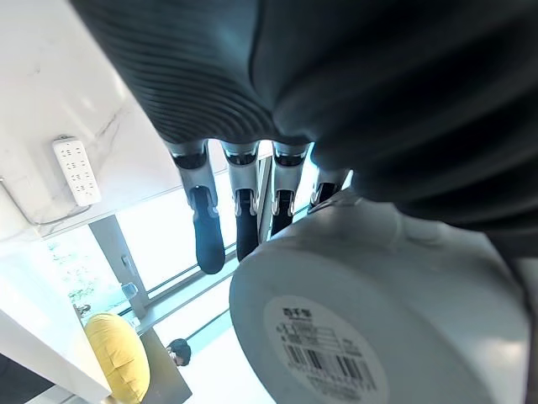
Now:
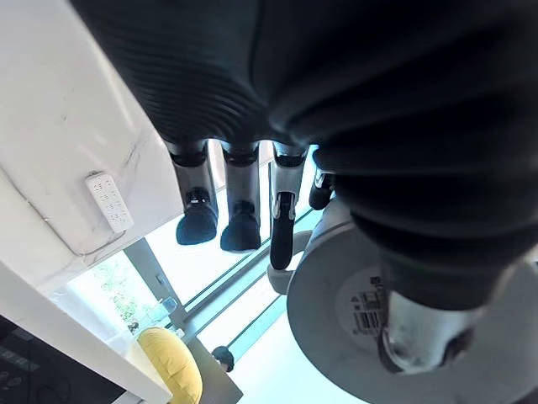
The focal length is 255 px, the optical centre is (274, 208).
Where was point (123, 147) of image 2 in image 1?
[102, 115]
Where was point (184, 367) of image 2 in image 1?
[132, 360]
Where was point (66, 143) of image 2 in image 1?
[36, 99]
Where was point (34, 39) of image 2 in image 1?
out of view
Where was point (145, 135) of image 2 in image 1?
[128, 106]
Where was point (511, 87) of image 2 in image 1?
on the gripper
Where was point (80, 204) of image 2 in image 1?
[42, 169]
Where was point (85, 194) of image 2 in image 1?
[50, 159]
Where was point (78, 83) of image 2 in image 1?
[60, 35]
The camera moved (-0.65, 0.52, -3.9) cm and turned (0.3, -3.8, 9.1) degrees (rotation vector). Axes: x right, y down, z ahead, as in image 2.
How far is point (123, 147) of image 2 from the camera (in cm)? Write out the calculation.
Match in image 1: (102, 115)
Lens distortion: small
With the camera's turn undone = (102, 115) rotated by (-0.3, 3.8, -9.1) degrees = (114, 146)
Parallax in x = 114 − 123 = -9 px, too small to triangulate
Estimated depth ≈ 80.4 cm
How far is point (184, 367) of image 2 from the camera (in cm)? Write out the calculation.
Match in image 1: (132, 360)
Lens distortion: small
With the camera's turn undone = (132, 360) rotated by (-0.3, 3.8, -9.1) degrees = (178, 376)
Parallax in y = 376 − 367 = 9 px, too small to triangulate
Estimated depth ≈ 85.6 cm
